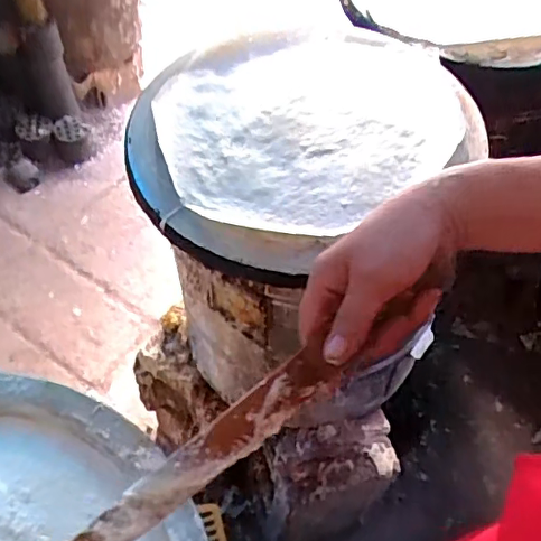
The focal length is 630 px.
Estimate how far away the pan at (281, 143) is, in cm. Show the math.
Opposite edges: (123, 155), (487, 155)
Actual span ≈ 38.0 cm
Span in pixels = 487 - 123 = 364 px
Depth = focal length · actual span / span in pixels = 630 · 38.0 / 364 = 65.8 cm
